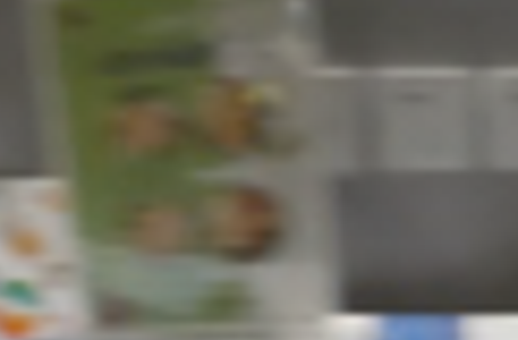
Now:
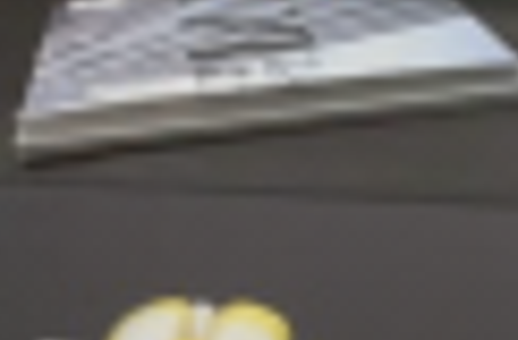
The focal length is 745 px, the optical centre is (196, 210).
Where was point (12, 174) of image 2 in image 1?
out of view
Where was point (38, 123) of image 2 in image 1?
out of view
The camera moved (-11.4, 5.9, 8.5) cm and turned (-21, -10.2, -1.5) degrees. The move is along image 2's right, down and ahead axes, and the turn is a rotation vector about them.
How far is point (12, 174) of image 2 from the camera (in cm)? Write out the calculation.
Match in image 1: out of view, so can't triangulate
Depth by eye ≈ 39.3 cm
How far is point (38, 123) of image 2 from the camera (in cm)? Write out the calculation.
Match in image 1: out of view, so can't triangulate
Depth by eye ≈ 39.9 cm
